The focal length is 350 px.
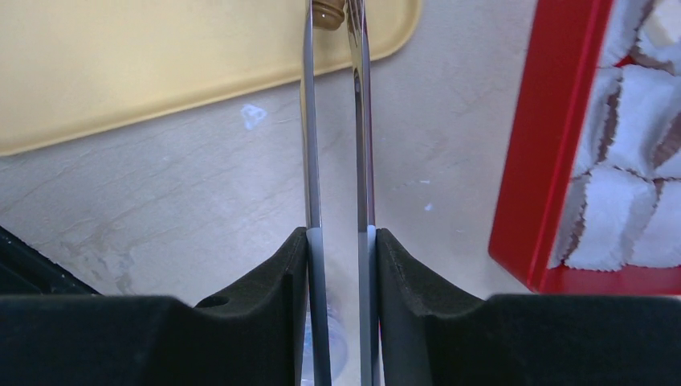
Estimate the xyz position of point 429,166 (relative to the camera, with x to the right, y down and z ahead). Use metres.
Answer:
(0.064, -0.025, 0.271)

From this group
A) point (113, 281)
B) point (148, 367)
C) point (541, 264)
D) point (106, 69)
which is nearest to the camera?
point (148, 367)

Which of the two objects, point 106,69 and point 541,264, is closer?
point 106,69

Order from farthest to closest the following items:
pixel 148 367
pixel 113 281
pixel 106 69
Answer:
pixel 113 281
pixel 106 69
pixel 148 367

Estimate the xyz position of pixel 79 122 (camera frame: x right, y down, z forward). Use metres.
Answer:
(-0.173, -0.049, 0.222)

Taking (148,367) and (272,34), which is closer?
(148,367)

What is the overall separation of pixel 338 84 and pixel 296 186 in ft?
0.260

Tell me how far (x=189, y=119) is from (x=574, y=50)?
251 mm

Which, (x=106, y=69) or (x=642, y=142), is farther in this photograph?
(x=642, y=142)

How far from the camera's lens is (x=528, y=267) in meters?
0.251

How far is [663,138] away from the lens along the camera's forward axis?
275 millimetres

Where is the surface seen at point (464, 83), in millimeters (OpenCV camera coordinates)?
(86, -85, 256)

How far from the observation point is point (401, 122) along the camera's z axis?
10.14 inches

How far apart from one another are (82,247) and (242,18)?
0.197 m

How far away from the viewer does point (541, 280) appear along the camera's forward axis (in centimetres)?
24.2

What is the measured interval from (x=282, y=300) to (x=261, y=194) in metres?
0.187

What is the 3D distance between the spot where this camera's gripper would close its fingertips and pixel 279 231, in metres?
0.130

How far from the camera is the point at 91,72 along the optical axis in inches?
8.48

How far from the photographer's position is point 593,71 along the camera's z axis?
0.203m

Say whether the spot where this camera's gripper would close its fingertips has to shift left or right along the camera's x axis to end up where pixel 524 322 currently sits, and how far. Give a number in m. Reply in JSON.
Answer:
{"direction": "right", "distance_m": 0.019}

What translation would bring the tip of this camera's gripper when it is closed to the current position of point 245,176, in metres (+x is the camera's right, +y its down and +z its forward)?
(-0.072, -0.031, 0.103)

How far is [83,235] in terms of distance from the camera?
0.247m

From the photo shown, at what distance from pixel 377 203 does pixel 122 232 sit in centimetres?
19.0

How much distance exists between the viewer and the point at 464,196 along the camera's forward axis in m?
0.284

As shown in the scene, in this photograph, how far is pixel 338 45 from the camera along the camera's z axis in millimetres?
232

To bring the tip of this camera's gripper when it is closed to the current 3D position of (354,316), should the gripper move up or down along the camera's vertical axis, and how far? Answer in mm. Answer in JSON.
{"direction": "down", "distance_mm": 86}

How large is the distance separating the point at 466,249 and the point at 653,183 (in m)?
0.164
